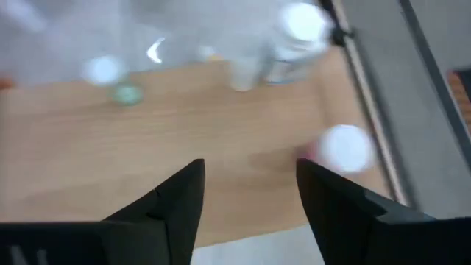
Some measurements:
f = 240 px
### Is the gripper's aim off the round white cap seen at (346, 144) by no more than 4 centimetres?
No.

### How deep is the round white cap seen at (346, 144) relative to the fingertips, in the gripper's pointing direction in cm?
6.3

